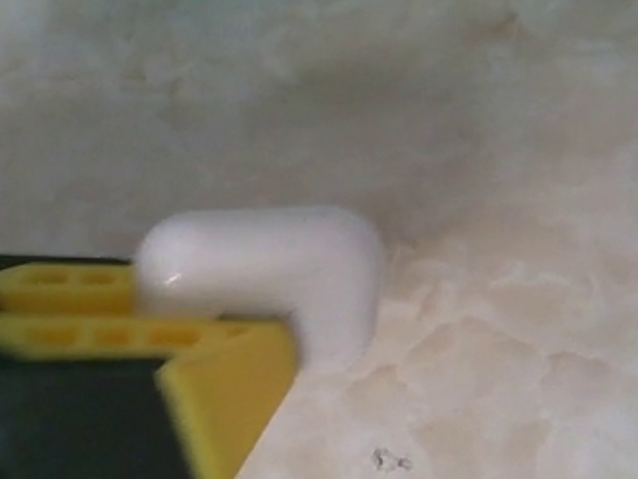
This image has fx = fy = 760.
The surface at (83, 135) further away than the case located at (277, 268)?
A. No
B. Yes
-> B
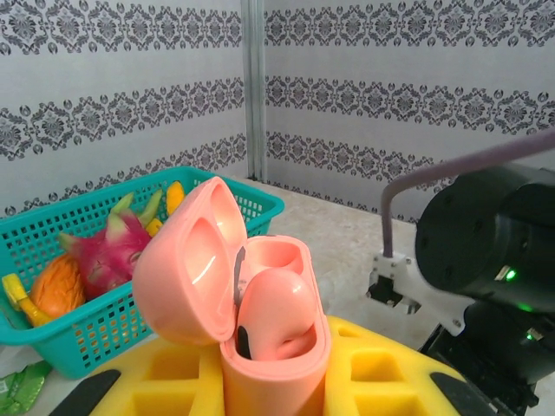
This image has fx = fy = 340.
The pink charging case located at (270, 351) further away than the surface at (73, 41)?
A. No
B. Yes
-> A
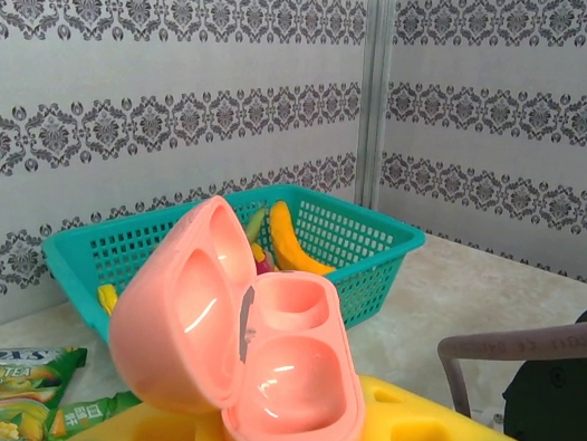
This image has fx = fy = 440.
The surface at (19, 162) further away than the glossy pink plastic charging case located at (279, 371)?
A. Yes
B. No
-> A
